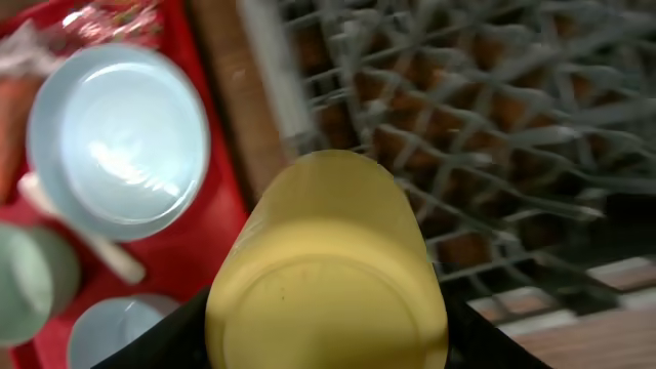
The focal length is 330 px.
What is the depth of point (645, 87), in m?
0.26
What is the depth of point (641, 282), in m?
0.20
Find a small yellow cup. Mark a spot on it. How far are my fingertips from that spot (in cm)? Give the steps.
Where the fingertips would meet: pixel (323, 306), depth ≈ 9.5 cm
Small yellow cup: pixel (328, 268), depth ≈ 7.0 cm
Ahead = object depth − fingertip depth = 7.0 − 9.5 = -2.5 cm
Right of the fingertips ≈ 0.1 cm
Down from the fingertips ≈ -1.7 cm
Straight-line distance = √(ahead² + right² + down²) = √((-2.5)² + 0.1² + (-1.7)²) = 3.0 cm
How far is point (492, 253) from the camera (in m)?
0.29
